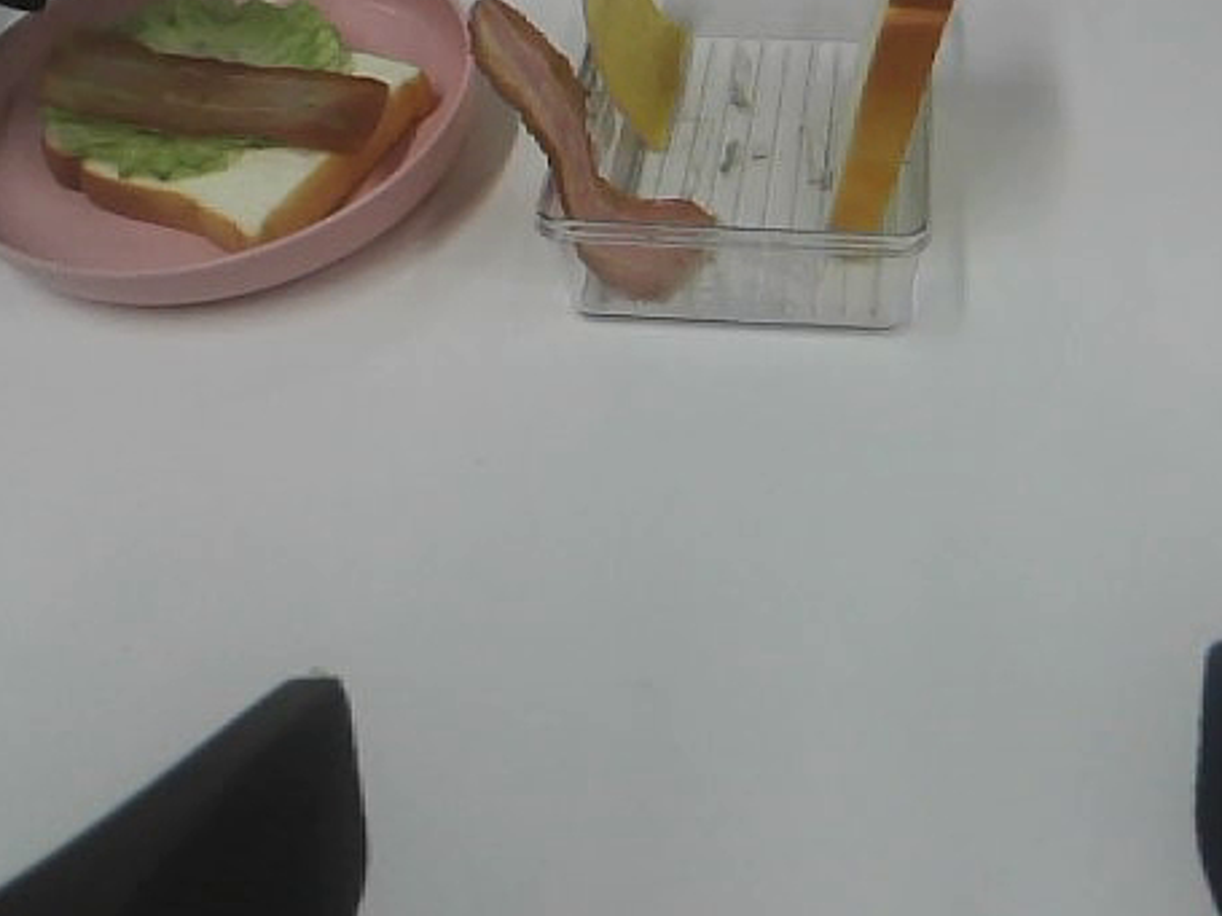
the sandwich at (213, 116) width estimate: 13.8 centimeters.
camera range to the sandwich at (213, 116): 51.0 centimeters.
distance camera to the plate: 58.3 centimeters.
